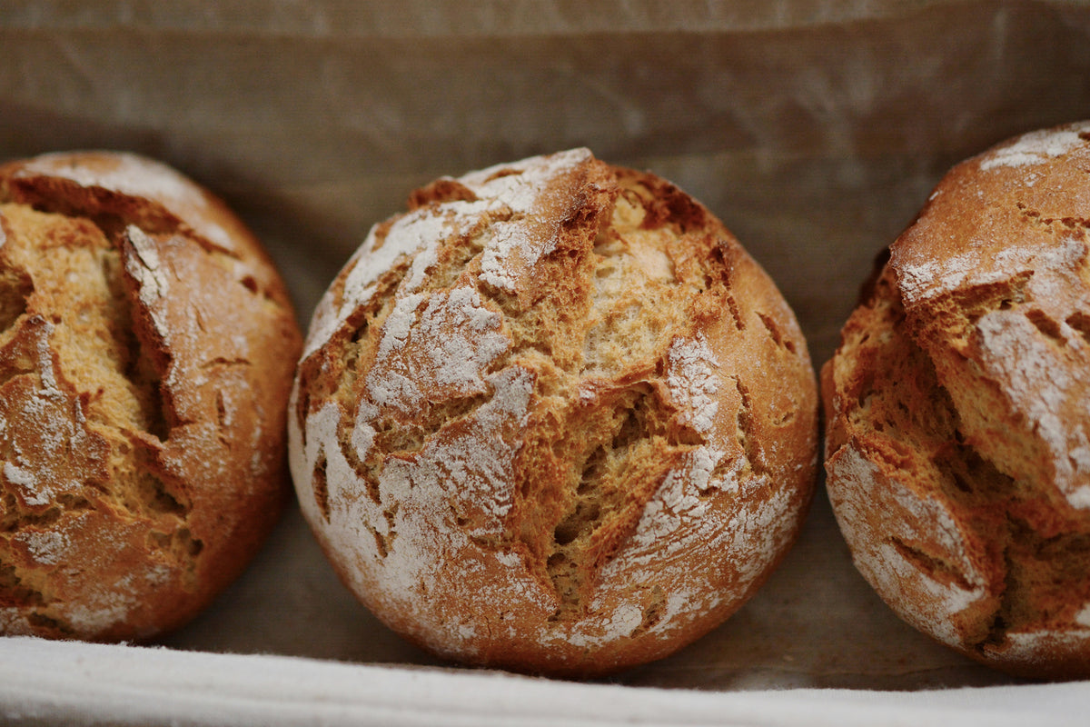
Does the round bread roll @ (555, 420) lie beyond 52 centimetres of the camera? No.
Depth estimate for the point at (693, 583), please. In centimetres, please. 23.3
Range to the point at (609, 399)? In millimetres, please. 225
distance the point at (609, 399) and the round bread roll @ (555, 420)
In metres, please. 0.012
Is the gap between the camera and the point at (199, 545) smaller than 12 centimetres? No.
